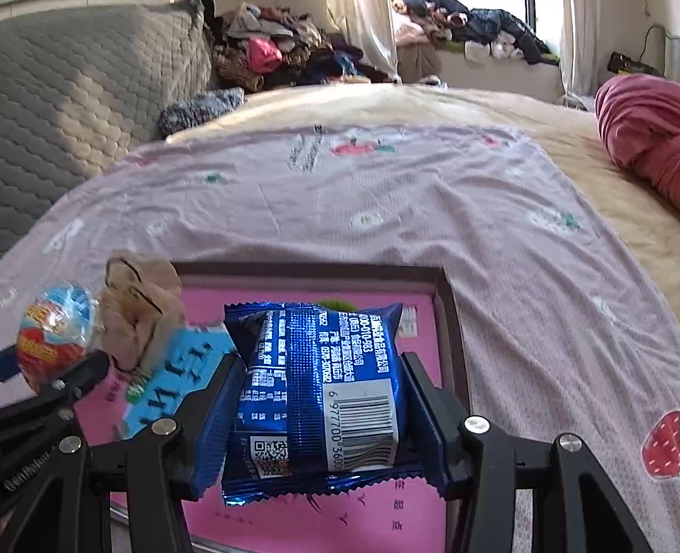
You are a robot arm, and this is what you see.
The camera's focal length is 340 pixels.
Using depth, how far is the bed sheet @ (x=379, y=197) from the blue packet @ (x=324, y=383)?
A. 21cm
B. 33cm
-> B.
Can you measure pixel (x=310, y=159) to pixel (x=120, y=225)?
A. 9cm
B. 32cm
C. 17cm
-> B.
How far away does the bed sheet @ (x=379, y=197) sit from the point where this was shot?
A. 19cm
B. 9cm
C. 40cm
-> C.
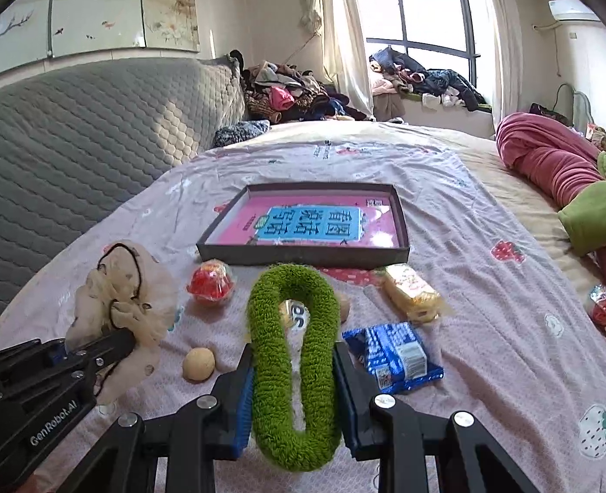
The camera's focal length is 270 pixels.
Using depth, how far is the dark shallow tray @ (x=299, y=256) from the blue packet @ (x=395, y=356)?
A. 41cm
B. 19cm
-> B.
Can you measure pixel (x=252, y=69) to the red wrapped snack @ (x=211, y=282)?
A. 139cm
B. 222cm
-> B.
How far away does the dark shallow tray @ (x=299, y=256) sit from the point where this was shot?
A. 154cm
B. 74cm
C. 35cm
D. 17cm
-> C.
